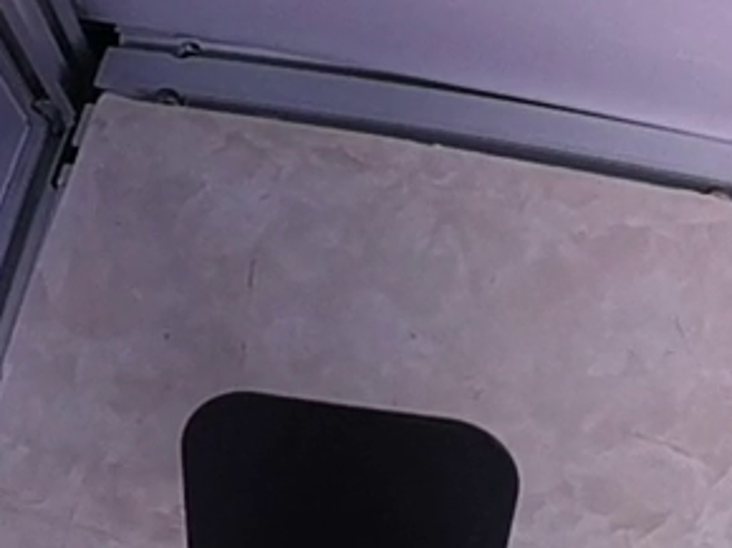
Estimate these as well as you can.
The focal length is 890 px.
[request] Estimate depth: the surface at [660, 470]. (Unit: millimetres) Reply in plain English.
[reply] In camera coordinates, the surface at [660, 470] has a depth of 288 millimeters.
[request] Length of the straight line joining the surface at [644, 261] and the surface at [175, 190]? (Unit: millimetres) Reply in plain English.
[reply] The surface at [175, 190] lies at a distance from the surface at [644, 261] of about 176 millimeters.
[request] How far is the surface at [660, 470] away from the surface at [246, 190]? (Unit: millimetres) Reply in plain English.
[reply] Taking depth into account, the surface at [660, 470] and the surface at [246, 190] are 179 millimeters apart.
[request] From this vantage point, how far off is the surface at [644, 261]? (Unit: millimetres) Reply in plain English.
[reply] Along the camera's viewing axis, the surface at [644, 261] is 316 millimeters out.
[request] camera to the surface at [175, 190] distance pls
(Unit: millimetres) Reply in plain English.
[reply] The estimated depth of the surface at [175, 190] from the camera is 329 millimeters.
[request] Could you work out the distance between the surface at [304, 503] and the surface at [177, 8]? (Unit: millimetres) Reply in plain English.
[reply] From the surface at [304, 503] to the surface at [177, 8] it is 246 millimeters.
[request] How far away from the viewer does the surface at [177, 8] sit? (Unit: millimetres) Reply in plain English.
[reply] The surface at [177, 8] sits 353 millimeters from the camera.
